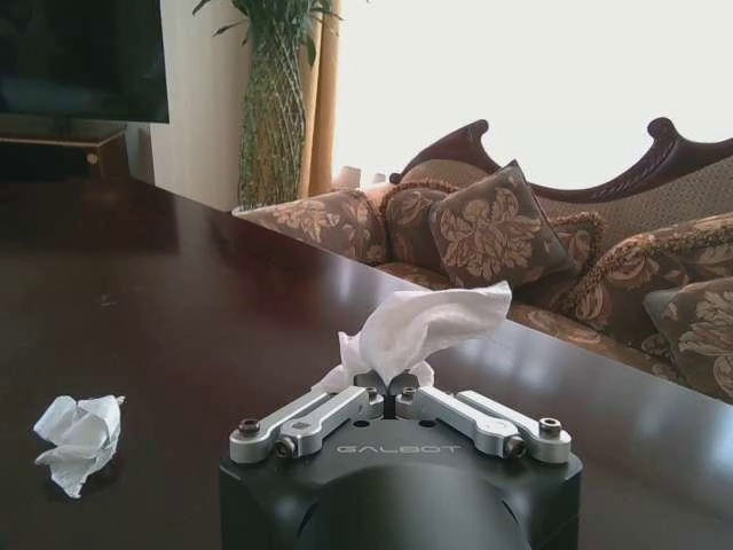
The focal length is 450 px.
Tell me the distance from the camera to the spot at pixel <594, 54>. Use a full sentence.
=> Looking through the camera, the spot at pixel <594, 54> is about 1.82 meters away.
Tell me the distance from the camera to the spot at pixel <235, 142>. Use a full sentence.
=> Looking through the camera, the spot at pixel <235, 142> is about 2.83 meters away.
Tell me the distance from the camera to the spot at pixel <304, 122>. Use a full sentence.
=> Looking through the camera, the spot at pixel <304, 122> is about 2.07 meters away.
